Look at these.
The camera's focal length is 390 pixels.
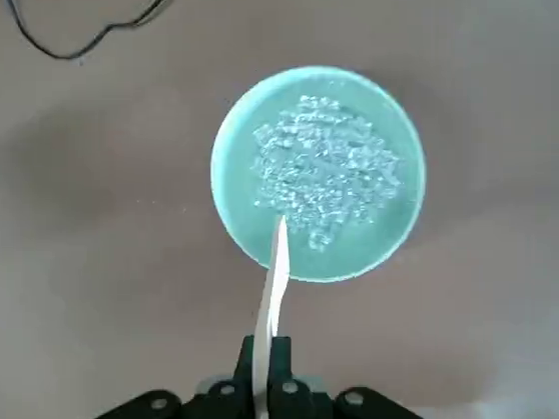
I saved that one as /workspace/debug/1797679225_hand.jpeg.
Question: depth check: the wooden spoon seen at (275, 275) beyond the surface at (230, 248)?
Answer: No

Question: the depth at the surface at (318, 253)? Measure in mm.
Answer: 395 mm

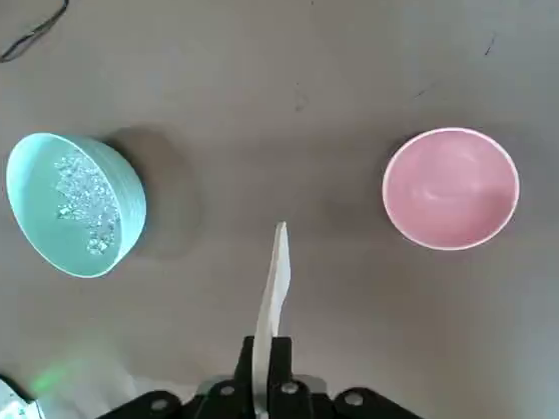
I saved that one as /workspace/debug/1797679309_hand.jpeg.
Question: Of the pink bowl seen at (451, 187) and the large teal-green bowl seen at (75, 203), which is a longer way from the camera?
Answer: The large teal-green bowl

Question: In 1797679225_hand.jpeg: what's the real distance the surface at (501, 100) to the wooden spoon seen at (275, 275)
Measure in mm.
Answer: 331 mm

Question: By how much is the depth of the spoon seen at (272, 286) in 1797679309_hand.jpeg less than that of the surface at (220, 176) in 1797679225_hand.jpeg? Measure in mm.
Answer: 191 mm

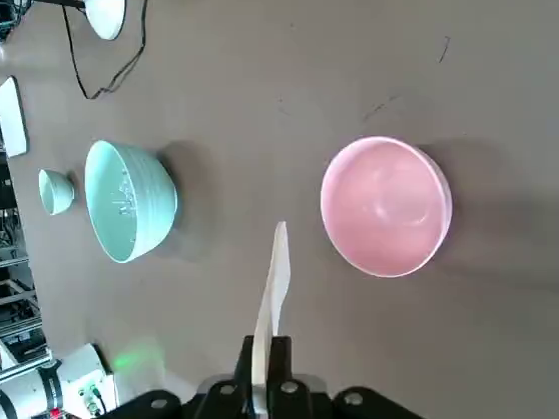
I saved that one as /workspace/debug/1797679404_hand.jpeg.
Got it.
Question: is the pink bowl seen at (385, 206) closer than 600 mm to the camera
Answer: Yes

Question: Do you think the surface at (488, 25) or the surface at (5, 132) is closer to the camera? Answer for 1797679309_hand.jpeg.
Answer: The surface at (488, 25)

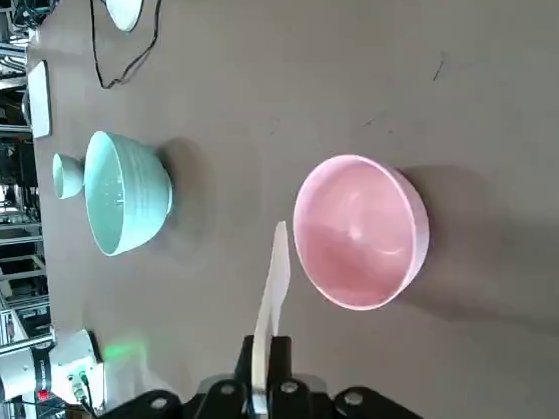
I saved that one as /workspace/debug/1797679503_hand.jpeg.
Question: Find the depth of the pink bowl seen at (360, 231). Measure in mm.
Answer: 345 mm

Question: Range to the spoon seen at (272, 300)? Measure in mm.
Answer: 161 mm

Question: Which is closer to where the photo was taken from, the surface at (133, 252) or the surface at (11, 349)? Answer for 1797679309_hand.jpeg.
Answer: The surface at (133, 252)

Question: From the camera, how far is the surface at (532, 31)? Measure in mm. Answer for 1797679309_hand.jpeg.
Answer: 340 mm

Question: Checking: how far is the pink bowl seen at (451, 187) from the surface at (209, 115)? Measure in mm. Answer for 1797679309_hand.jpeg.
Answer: 300 mm

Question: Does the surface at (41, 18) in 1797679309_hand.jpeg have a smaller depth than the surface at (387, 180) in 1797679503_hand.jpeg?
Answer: No

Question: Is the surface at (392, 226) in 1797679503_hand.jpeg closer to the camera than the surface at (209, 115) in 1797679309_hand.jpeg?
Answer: Yes

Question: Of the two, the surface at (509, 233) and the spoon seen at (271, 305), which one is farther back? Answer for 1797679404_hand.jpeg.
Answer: The surface at (509, 233)

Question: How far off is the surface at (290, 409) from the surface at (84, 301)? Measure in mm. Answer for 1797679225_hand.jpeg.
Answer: 560 mm

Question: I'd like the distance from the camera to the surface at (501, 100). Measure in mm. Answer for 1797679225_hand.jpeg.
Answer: 386 mm

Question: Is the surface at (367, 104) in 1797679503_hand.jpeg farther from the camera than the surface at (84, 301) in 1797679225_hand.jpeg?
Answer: No

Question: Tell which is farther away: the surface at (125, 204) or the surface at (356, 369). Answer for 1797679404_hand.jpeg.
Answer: The surface at (125, 204)

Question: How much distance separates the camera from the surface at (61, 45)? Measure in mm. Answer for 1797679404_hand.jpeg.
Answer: 921 mm

